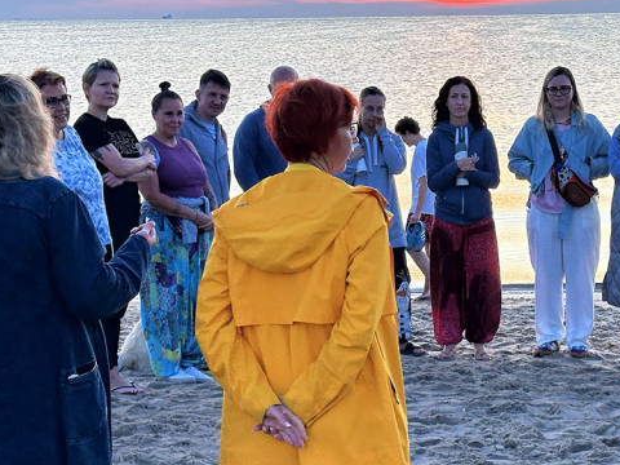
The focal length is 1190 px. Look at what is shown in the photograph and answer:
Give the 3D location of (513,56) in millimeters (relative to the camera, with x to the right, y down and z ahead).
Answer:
(12954, -11234, 75548)

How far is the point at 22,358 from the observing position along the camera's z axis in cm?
326

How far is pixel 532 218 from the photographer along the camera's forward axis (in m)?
8.36

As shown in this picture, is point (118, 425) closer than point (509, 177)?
Yes

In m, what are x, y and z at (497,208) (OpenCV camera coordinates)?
(2.57, -0.33, 16.18)

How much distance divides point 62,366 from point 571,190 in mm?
5386

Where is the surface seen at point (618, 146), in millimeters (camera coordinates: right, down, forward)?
(2057, -579, 7839)

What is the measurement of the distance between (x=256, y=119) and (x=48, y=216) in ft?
15.8

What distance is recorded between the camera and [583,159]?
806 cm

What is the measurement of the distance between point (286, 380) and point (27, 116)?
98cm

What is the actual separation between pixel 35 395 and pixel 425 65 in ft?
208

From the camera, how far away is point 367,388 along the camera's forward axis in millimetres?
3144

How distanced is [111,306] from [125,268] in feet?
0.53

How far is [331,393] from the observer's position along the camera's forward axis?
10.1 ft

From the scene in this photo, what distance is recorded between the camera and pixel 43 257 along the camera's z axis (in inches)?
128

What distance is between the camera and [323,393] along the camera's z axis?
3067 mm

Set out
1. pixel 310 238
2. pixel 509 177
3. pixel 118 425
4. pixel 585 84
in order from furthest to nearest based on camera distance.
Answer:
pixel 585 84 > pixel 509 177 > pixel 118 425 > pixel 310 238

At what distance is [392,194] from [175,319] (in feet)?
6.14

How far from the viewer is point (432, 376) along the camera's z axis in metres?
7.65

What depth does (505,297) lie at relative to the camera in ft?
33.7

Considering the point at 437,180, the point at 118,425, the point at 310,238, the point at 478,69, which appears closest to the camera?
the point at 310,238

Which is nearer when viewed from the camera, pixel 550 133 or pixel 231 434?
pixel 231 434

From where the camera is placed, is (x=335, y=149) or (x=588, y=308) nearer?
(x=335, y=149)
